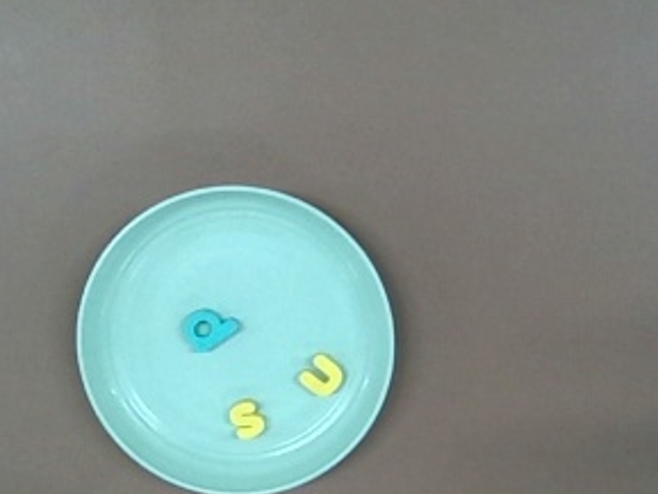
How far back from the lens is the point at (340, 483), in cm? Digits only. 58.3
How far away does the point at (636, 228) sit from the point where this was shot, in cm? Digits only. 56.2
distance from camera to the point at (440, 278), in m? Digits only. 0.567
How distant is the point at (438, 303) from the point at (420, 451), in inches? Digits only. 4.0
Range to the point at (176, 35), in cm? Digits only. 55.4
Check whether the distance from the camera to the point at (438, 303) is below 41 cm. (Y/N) N.
